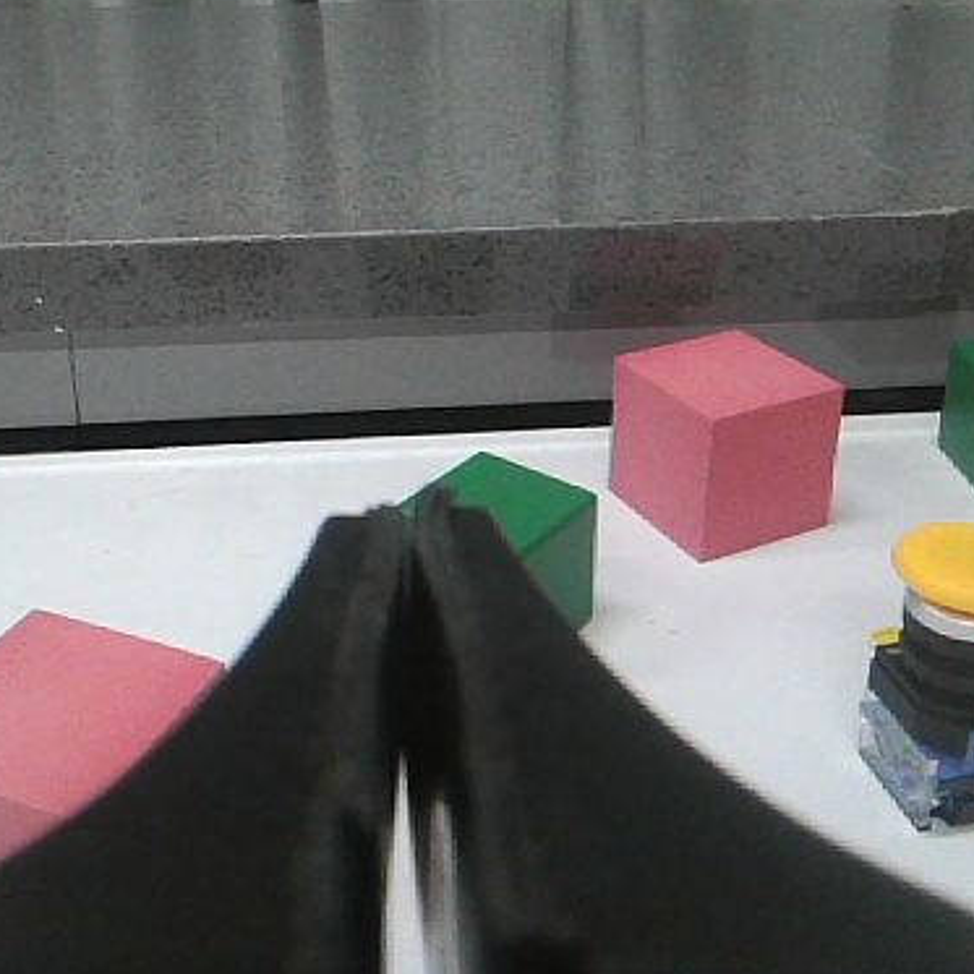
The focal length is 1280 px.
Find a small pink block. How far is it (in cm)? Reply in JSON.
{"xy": [724, 421], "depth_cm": 45.2}
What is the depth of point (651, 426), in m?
0.484
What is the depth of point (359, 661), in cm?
8.5
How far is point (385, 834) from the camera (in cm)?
7.7
